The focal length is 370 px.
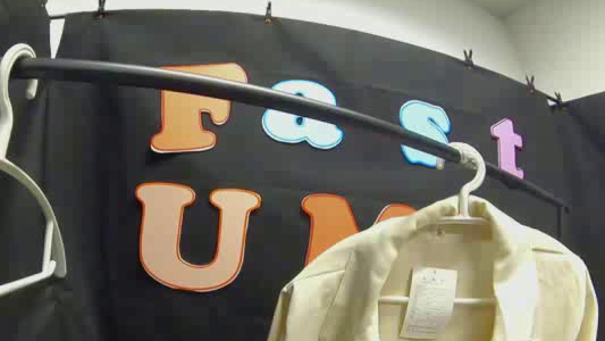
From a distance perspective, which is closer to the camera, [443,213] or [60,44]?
[443,213]

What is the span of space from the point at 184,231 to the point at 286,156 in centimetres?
37.3

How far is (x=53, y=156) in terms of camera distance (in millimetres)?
875

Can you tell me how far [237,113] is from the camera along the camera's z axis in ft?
3.43

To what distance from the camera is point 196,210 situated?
0.94 m

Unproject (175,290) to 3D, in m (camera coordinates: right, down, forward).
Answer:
(-0.340, 0.370, 0.893)

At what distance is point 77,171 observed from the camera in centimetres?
92.7

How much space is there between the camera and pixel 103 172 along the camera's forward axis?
3.165 feet

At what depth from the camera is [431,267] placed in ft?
1.26

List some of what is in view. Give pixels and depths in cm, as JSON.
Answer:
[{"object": "rail", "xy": [191, 84], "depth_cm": 26.3}]

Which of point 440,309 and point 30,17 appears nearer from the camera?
point 440,309

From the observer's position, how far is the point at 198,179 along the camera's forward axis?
0.96 meters

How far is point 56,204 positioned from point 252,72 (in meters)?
0.75

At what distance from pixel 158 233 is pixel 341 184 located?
53.8cm

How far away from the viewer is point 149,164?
3.123 feet

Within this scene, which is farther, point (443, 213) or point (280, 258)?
point (280, 258)

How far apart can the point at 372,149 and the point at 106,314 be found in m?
0.99

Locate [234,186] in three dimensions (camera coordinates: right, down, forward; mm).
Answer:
(-184, 50, 970)
